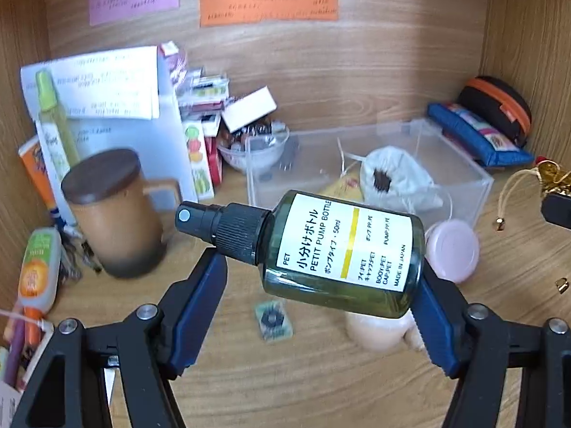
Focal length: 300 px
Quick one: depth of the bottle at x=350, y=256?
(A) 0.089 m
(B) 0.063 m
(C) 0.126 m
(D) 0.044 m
A
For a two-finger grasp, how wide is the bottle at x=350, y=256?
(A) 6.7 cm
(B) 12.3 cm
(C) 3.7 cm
C
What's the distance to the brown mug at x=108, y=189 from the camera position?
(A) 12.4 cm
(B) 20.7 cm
B
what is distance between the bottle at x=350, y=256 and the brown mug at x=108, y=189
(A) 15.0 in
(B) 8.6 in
B
